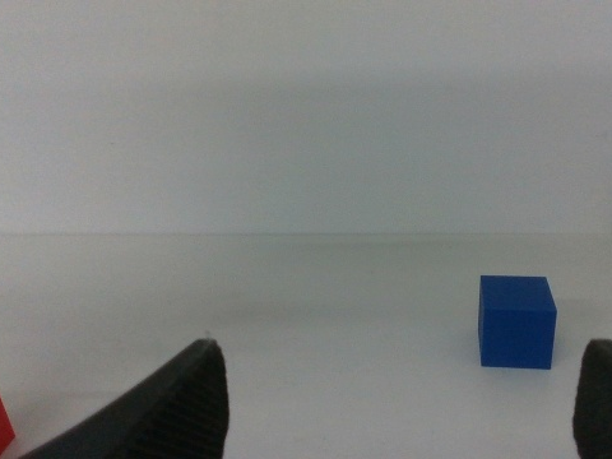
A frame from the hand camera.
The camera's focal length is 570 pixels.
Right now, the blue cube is 31.3 centimetres from the gripper tips.
